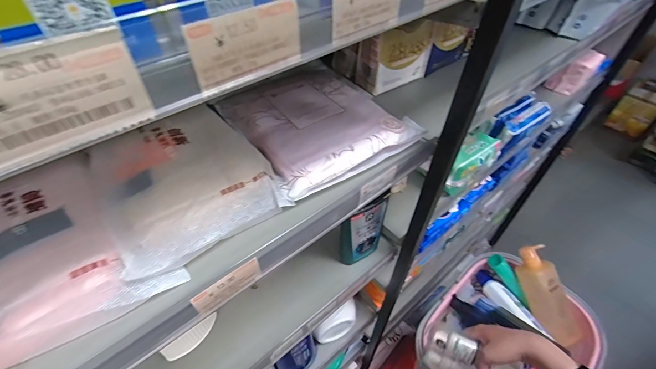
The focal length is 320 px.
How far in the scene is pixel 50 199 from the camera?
24.8cm

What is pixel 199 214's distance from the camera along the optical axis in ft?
0.836

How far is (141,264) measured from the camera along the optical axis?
22.7 centimetres

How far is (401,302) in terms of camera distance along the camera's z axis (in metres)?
1.279

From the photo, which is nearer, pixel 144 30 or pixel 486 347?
pixel 144 30

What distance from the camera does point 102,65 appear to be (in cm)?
11.3

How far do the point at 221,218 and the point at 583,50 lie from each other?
726 millimetres

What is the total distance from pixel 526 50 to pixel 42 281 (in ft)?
2.729

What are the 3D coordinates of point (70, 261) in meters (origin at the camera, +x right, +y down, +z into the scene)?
(-0.174, 0.052, 0.216)

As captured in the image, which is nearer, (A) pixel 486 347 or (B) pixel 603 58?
(A) pixel 486 347

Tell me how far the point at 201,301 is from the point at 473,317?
2.331ft

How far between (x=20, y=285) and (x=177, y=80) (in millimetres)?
180

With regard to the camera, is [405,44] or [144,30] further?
[405,44]

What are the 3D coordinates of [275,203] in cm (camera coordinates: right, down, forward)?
(-4.8, 1.7, 28.7)

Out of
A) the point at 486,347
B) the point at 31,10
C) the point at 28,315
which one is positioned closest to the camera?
the point at 31,10

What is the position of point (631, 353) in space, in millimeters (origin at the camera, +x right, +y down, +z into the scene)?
(1310, 727, 1374)

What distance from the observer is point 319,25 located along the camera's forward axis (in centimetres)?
17.3

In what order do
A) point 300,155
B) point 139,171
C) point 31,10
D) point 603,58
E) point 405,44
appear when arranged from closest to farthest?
point 31,10
point 139,171
point 300,155
point 405,44
point 603,58

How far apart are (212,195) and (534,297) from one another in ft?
2.679

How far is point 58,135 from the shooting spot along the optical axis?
11.6cm

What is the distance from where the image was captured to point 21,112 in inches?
4.15

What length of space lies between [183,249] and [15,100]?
0.534ft

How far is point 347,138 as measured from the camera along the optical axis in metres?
0.342
